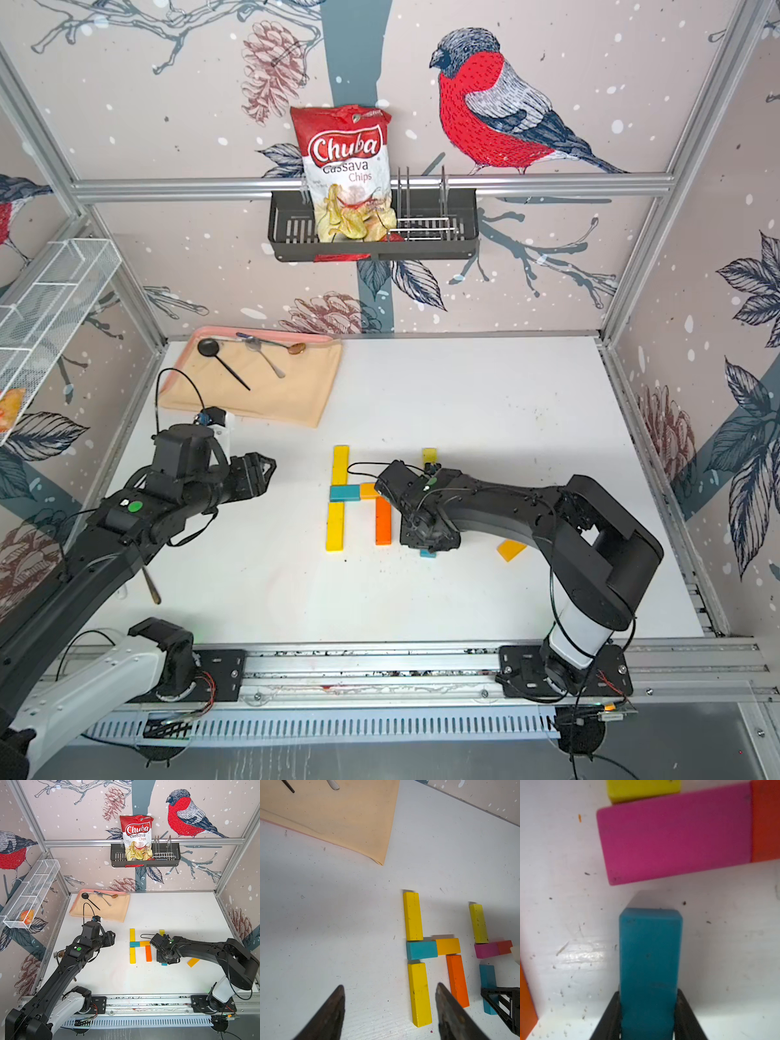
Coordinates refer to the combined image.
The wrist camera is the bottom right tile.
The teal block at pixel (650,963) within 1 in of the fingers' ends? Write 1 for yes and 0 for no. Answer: 0
